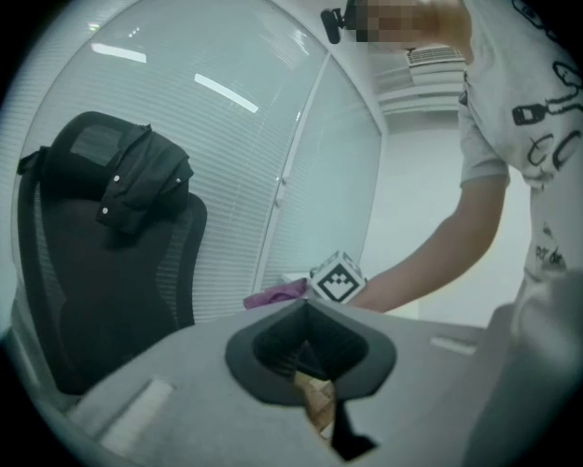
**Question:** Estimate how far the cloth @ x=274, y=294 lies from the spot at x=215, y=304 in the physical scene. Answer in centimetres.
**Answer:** ~44.0 centimetres

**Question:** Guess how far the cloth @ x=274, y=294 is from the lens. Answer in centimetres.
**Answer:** Somewhere near 26.6 centimetres.

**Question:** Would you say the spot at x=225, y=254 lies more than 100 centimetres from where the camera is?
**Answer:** No.

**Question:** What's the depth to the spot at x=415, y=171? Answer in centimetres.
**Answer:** Roughly 117.8 centimetres from the viewpoint.

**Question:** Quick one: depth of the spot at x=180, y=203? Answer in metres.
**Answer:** 0.300 metres from the camera.

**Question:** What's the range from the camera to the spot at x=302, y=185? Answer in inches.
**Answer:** Maybe 28.4 inches.

